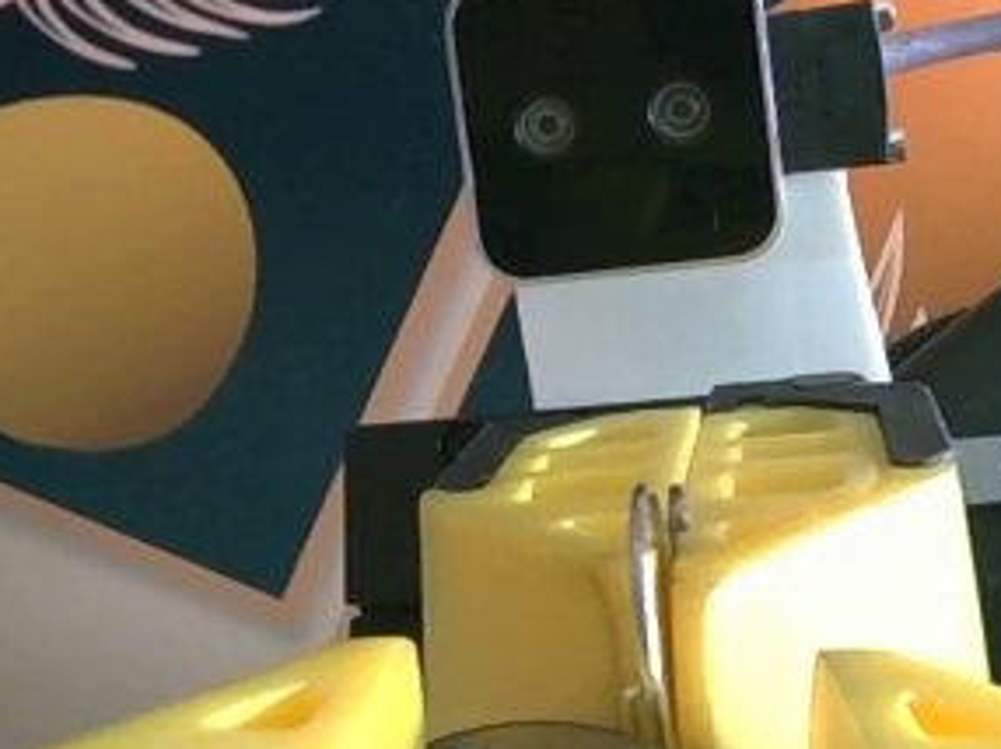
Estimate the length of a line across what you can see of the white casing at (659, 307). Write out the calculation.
Actual span ≈ 4.9 cm
Edge pixels: (523, 330), (865, 273)
Span in pixels = √((865 − 523)² + (330 − 273)²) = 347 px
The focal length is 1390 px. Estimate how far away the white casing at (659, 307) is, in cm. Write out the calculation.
Depth = focal length × actual span ÷ span in pixels = 1390 × 4.9 ÷ 347 = 19.6 cm
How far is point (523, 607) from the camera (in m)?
0.11
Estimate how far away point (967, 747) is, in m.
0.07
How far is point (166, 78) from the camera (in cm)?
65.9
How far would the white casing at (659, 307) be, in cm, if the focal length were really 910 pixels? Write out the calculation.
Depth = focal length × actual span ÷ span in pixels = 910 × 4.9 ÷ 347 = 12.9 cm
